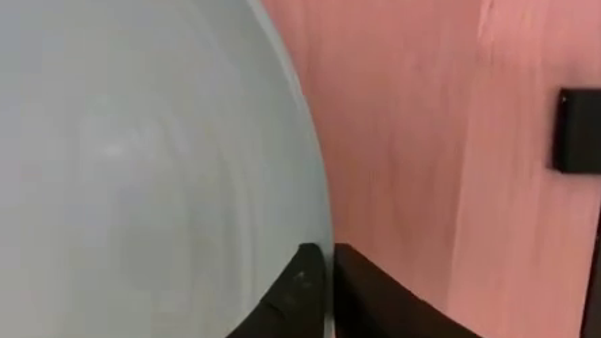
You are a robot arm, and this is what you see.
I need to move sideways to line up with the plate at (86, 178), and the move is 2.9 in left.
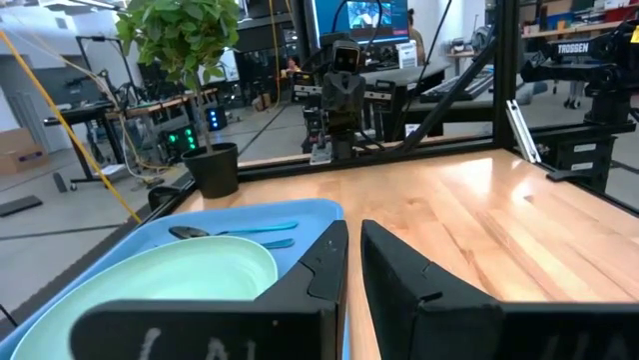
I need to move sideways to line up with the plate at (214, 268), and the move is 6.1 in left.
